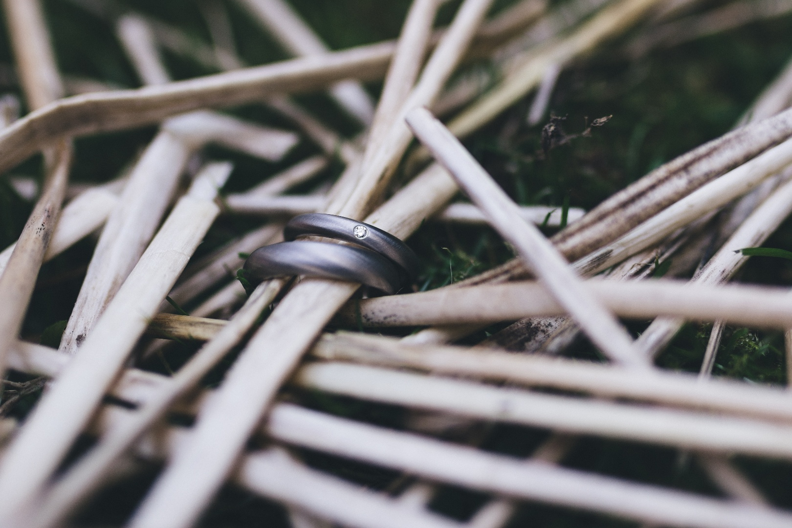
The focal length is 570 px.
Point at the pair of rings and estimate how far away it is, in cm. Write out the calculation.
Position in the image: (337, 259)
Edge pixels: (252, 253), (416, 259)
Size in pixels = √((416 − 252)² + (259 − 253)²) = 164 px
Real size ≈ 2.2 cm
Distance from the camera = focal length × real size / size in pixels = 570 × 2.2 / 164 = 7.6 cm
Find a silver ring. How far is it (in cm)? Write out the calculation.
Position in the image: (325, 264)
Edge pixels: (249, 256), (399, 274)
Size in pixels = √((399 − 249)² + (274 − 256)²) = 151 px
Real size ≈ 2.0 cm
Distance from the camera = focal length × real size / size in pixels = 570 × 2.0 / 151 = 7.5 cm
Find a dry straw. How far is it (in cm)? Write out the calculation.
Position in the image: (526, 239)
Edge pixels: (412, 111), (637, 367)
Size in pixels = √((637 − 412)² + (367 − 111)²) = 341 px
Real size ≈ 4.3 cm
Distance from the camera = focal length × real size / size in pixels = 570 × 4.3 / 341 = 7.2 cm
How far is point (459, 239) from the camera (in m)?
0.107
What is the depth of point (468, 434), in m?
0.073
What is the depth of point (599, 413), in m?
0.062
